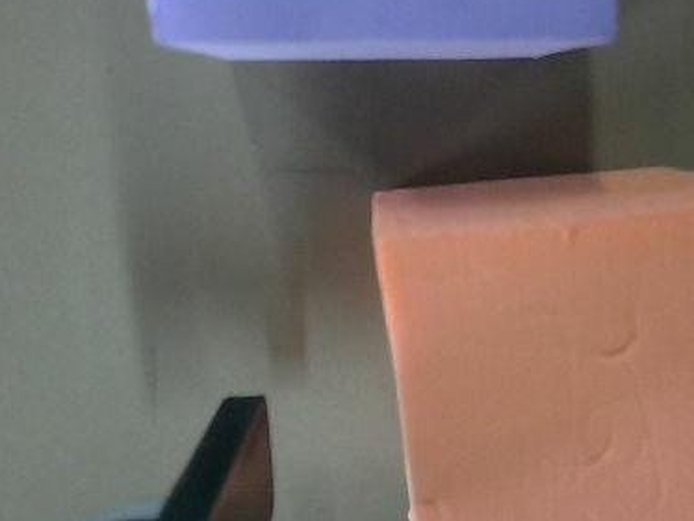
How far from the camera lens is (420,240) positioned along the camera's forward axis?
12.1cm

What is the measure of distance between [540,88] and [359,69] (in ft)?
0.125

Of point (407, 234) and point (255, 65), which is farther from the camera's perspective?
point (255, 65)

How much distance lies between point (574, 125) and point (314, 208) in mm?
58

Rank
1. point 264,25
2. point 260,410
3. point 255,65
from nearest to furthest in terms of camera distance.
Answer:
point 264,25, point 260,410, point 255,65

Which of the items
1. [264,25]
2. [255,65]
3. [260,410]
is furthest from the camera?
[255,65]

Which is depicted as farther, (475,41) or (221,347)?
(221,347)

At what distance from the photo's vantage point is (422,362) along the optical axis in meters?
0.124

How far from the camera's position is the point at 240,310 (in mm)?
189

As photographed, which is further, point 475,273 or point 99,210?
point 99,210

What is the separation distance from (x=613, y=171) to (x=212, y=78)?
85 millimetres

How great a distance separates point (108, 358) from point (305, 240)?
1.91 inches

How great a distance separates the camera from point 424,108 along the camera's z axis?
18.0 centimetres

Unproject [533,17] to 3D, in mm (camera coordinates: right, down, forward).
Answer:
(25, -33, 115)

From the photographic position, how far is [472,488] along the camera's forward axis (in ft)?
0.414

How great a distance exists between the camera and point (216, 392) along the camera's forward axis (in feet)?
0.633

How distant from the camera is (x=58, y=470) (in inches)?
7.78

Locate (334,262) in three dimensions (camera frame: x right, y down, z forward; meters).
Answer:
(-0.002, 0.000, 0.186)

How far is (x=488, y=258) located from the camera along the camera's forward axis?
12.1 centimetres

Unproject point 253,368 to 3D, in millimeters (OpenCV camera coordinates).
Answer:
(-20, 23, 192)

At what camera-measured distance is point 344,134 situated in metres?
0.182

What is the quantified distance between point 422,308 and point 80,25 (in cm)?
10.2

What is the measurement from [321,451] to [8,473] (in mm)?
67
